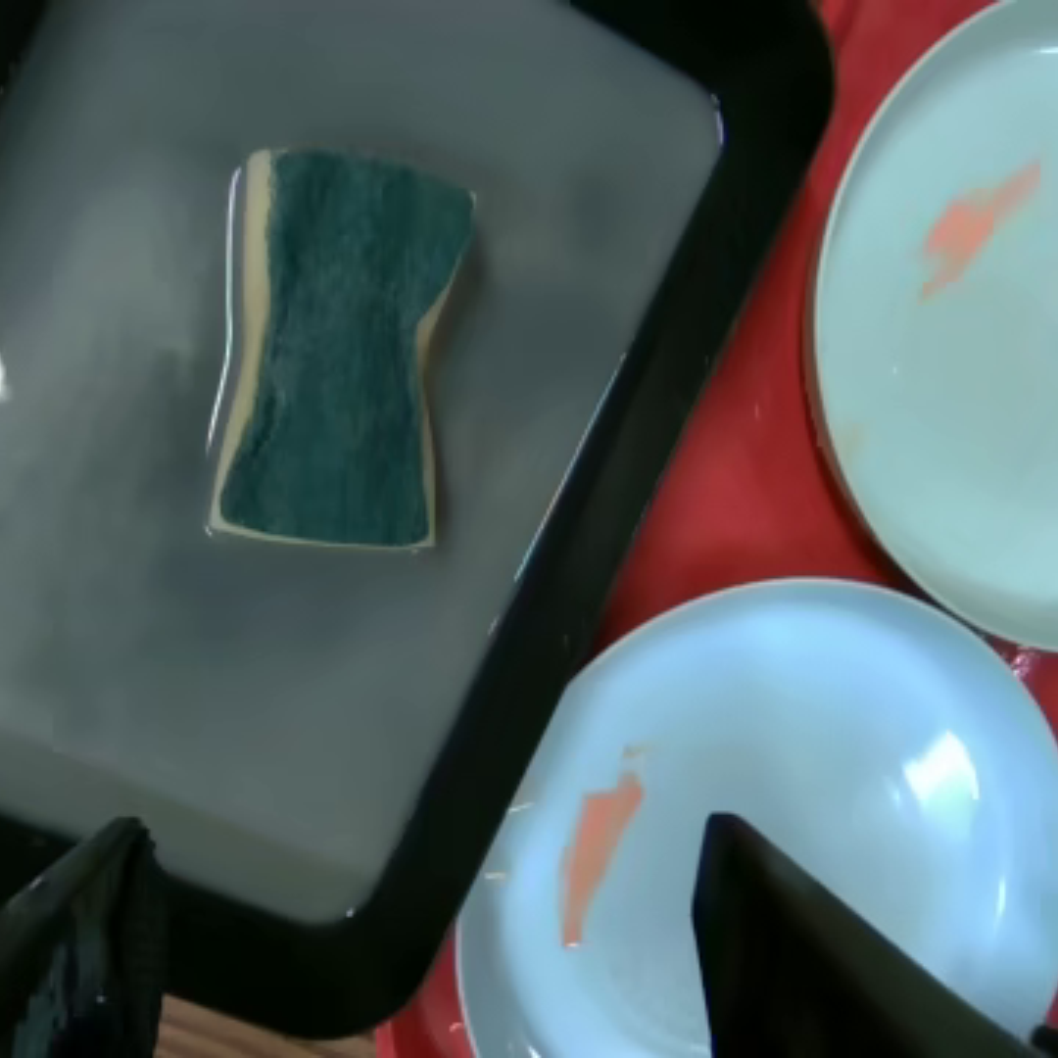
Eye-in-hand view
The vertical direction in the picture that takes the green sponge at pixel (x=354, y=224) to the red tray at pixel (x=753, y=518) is down.
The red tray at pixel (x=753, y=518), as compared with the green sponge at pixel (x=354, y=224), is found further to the right in the image.
